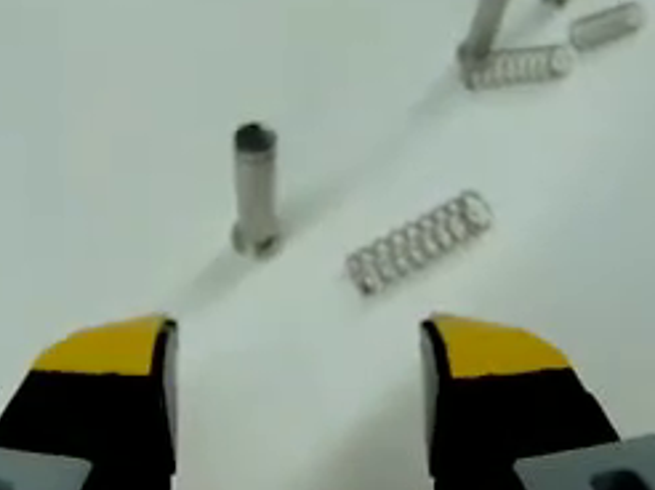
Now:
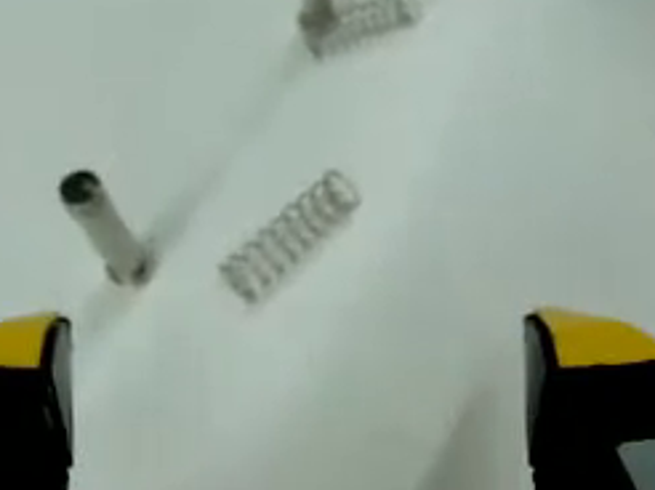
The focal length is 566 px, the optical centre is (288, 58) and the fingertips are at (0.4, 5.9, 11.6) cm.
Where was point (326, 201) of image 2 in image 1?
[458, 218]
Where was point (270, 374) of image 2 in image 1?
[371, 368]
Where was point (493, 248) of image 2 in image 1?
[594, 300]
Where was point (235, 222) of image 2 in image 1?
[371, 218]
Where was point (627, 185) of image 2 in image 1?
out of view
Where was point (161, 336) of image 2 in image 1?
[278, 311]
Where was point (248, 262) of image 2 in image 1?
[375, 258]
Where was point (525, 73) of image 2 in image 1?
[651, 146]
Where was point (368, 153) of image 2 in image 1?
[505, 183]
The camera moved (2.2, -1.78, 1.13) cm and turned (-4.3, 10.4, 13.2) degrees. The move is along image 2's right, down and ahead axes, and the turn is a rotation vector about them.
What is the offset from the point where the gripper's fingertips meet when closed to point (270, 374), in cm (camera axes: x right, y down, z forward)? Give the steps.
Match in image 1: (371, 368)
Lens distortion: noticeable, but triangulation still works here
With the camera's turn undone = (371, 368) rotated by (4.3, -10.4, -13.2) degrees = (327, 296)
Shift in y = 296 - 374 = -78 px
Pixels from centre = 296 - 58 = 238 px
Depth = (focal length × move down - pixels from centre × move ahead) / shift = (566 × (-1.78) - 238 × 1.13) / (-78) = (-1007.48 - 268.94) / (-78) = -1276.42 / (-78) = 16.4 cm
Right of the camera ≈ -0.6 cm
Down from the camera ≈ 10.3 cm
Offset = (right, down, depth) - fingertips = (-0.6, 10.3, 16.4) - (0.4, 5.9, 11.6) = (-1.0, 4.4, 4.8) cm
Between the fingers? no
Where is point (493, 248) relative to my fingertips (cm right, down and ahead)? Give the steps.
Match in image 1: (594, 300)
Lens distortion: too large to triangulate
Estimated depth ≈ 18.2 cm
Right of the camera ≈ 7.2 cm
Down from the camera ≈ 6.7 cm
Offset = (right, down, depth) - fingertips = (7.2, 6.7, 18.2) - (0.4, 5.9, 11.6) = (6.8, 0.8, 6.6) cm
Between the fingers? no
